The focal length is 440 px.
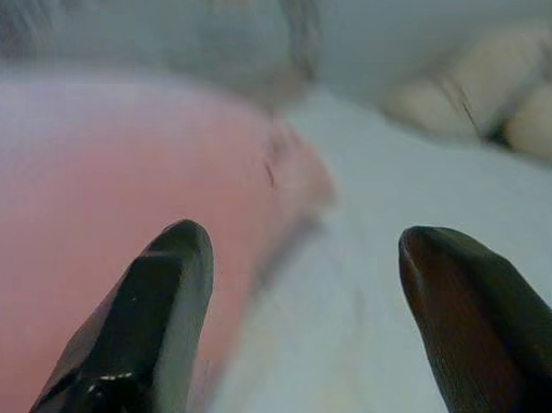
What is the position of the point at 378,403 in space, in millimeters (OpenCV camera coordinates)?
(67, 130, 290)

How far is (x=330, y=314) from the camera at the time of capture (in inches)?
14.15

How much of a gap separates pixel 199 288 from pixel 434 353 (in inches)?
1.88

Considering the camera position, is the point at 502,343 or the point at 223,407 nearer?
the point at 502,343

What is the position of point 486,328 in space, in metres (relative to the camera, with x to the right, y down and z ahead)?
(0.032, 0.018, 0.066)

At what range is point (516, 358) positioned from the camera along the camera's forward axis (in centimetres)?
6.1

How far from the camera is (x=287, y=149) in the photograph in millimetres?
381

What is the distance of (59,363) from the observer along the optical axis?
0.063m

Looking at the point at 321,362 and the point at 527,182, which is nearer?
the point at 321,362

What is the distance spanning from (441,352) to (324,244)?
378 mm

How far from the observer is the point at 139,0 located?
1.611ft

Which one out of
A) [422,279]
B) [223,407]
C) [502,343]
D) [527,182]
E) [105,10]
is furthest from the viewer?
[527,182]

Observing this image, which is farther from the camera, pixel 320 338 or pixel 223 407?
pixel 320 338

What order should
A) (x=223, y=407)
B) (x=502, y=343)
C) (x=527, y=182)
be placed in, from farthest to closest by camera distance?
(x=527, y=182) > (x=223, y=407) > (x=502, y=343)

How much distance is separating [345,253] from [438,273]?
1.221 feet

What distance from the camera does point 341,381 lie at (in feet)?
0.981

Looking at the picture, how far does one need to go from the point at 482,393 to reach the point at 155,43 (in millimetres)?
549

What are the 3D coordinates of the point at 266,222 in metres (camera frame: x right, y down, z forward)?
(-0.007, 0.011, 0.293)

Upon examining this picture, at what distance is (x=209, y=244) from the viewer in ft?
0.341

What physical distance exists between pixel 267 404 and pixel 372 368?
0.293 feet

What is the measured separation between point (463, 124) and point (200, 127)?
2.912 feet

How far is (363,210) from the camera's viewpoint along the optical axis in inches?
21.98

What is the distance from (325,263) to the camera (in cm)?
42.8
